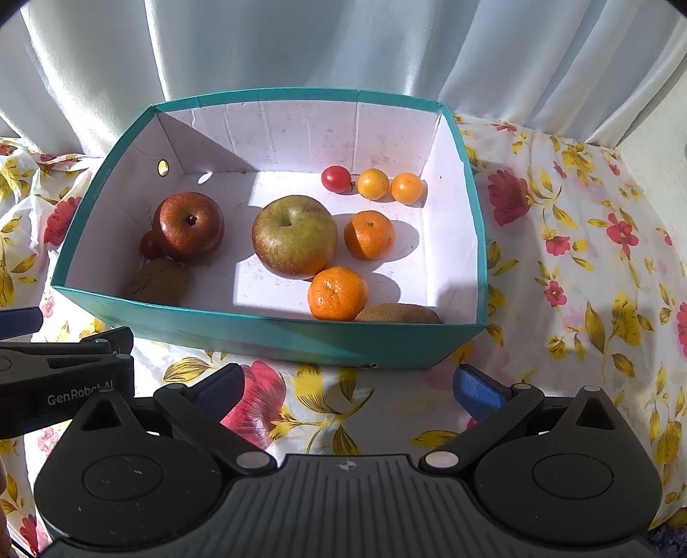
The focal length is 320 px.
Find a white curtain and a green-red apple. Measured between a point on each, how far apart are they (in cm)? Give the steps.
White curtain: pixel (343, 43), depth ≈ 28.1 cm
Green-red apple: pixel (294, 234), depth ≈ 23.0 cm
Gap in the image plane ≈ 23.8 cm
Depth gap = 28.1 - 23.0 = 5.1 cm
Distance = √(gap in the image plane² + depth gap²) = √(23.8² + 5.1²) = 24.3 cm
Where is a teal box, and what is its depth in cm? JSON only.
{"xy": [266, 330], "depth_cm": 16.7}
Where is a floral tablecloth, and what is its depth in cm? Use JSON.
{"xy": [579, 257], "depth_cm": 30.1}
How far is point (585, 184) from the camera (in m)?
0.36
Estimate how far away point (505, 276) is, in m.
0.29
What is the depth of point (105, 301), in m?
0.16
